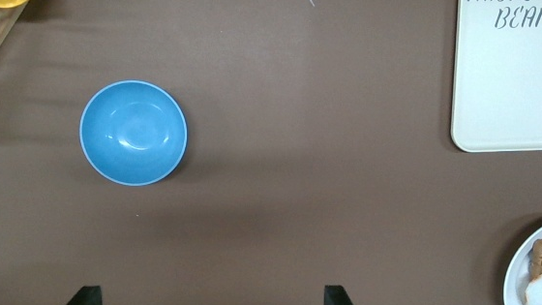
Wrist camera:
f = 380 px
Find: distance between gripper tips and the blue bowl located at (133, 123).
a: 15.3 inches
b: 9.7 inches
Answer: a
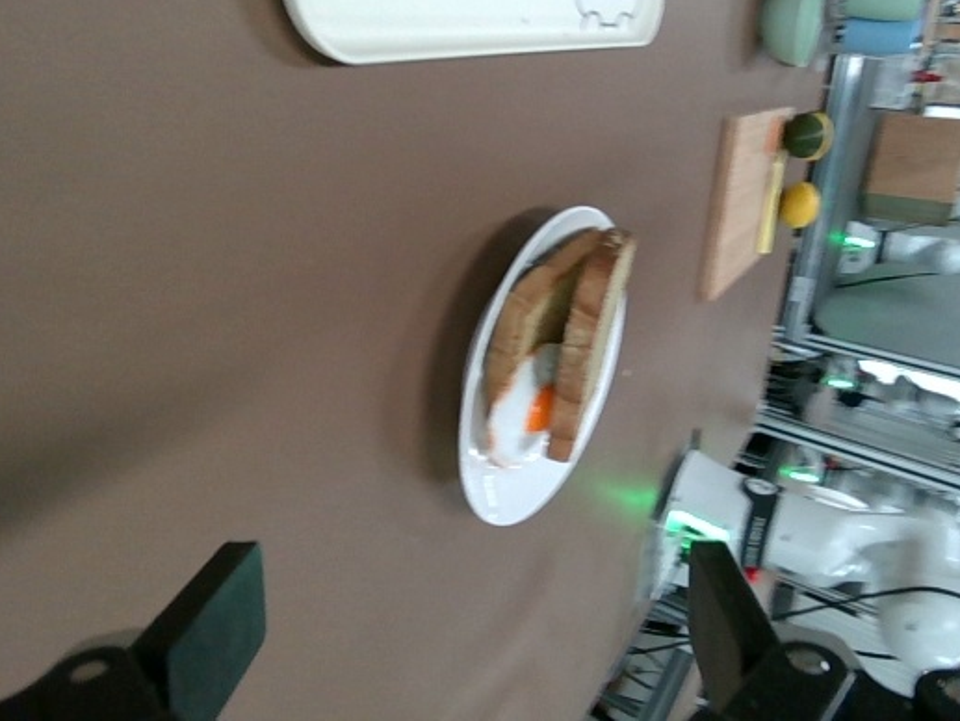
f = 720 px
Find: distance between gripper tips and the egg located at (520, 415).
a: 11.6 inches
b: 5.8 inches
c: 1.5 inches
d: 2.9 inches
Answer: a
